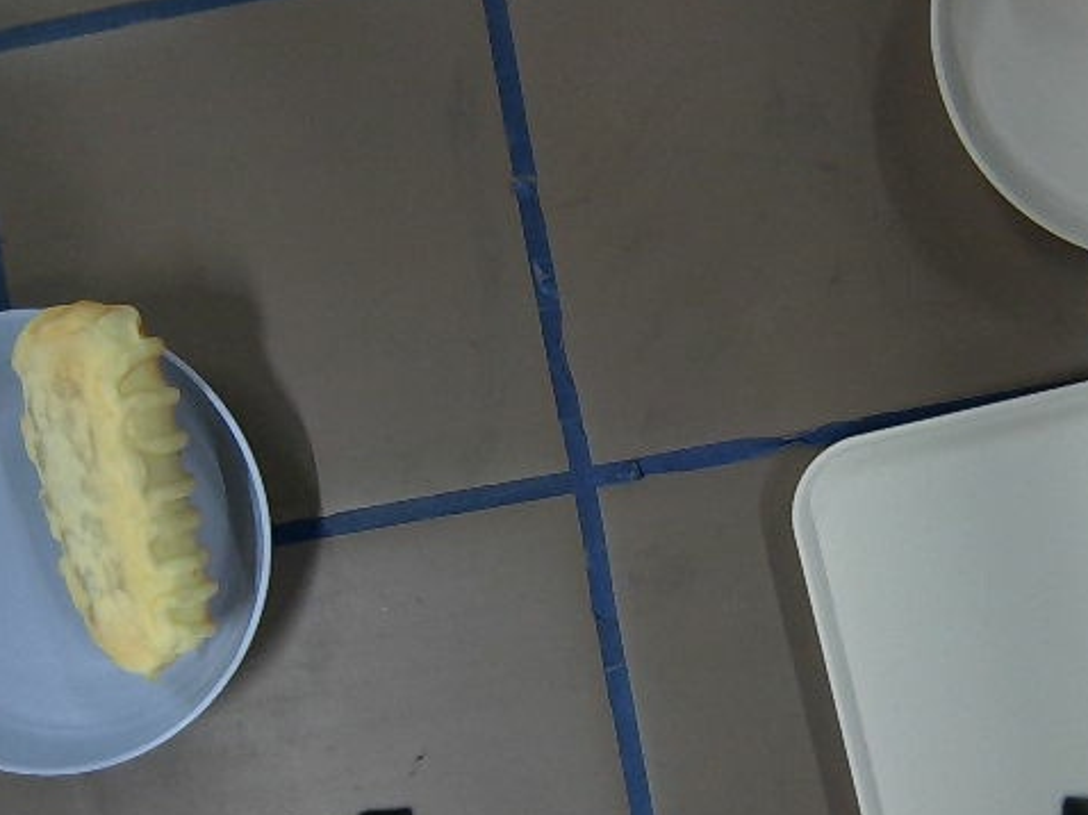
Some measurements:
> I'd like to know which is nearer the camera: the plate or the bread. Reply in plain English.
Going with the bread.
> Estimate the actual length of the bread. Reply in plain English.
6.1 inches, roughly.
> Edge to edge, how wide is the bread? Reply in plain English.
I'd estimate 2.4 inches.
